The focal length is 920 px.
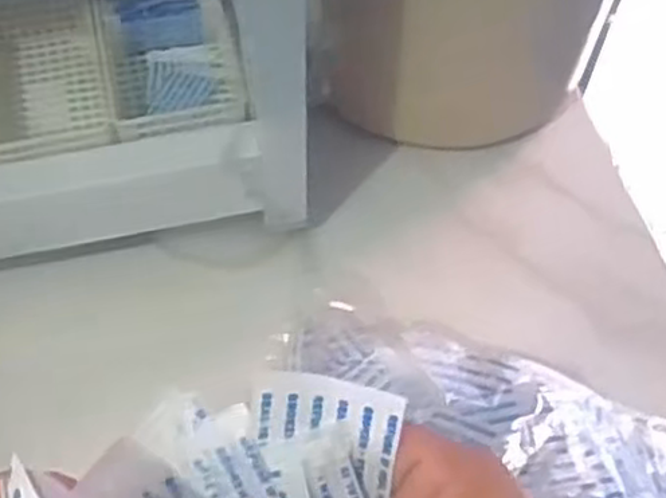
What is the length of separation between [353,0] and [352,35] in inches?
1.00

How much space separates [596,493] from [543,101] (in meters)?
0.275

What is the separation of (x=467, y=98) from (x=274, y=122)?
0.571ft

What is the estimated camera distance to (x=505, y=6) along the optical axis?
0.584 m

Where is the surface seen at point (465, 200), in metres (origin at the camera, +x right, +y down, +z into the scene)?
(0.084, -0.031, 0.587)

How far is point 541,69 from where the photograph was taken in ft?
1.973

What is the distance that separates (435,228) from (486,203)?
0.039 metres

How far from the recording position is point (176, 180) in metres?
0.514

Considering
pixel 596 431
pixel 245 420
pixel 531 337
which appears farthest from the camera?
pixel 531 337

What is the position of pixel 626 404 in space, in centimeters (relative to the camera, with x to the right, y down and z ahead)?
(16.8, 8.9, 53.2)

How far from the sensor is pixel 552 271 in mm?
565

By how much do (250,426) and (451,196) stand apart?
333 millimetres

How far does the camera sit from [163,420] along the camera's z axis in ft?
0.934

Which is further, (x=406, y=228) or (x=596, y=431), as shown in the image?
(x=406, y=228)

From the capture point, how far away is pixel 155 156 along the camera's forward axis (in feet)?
1.676

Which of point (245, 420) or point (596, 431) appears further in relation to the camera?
point (596, 431)

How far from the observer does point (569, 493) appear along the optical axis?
0.446 meters

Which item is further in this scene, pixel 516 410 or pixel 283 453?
pixel 516 410

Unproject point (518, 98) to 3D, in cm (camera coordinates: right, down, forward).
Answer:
(12.2, -9.8, 61.0)

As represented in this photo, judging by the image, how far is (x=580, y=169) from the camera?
2.054 feet

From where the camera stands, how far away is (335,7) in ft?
1.771

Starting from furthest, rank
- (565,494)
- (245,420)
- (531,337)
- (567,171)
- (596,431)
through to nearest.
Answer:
(567,171) → (531,337) → (596,431) → (565,494) → (245,420)

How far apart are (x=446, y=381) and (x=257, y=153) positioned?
16.2 centimetres
